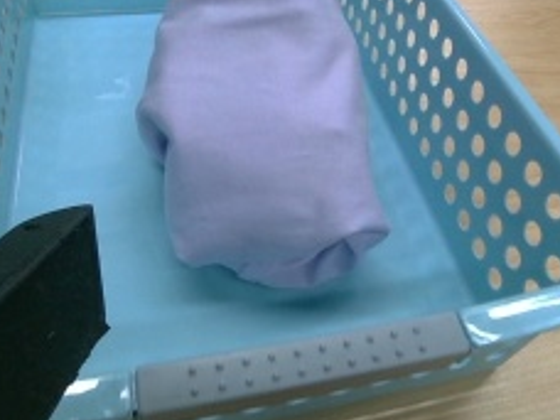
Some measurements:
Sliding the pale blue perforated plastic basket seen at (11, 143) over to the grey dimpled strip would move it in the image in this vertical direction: down.
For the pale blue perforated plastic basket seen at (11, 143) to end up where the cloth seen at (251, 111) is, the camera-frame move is 11.6 cm to the right, 0.6 cm up and 5.7 cm back.
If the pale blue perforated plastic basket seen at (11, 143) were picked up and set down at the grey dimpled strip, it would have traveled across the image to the right.
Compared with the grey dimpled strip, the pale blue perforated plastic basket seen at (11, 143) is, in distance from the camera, farther.
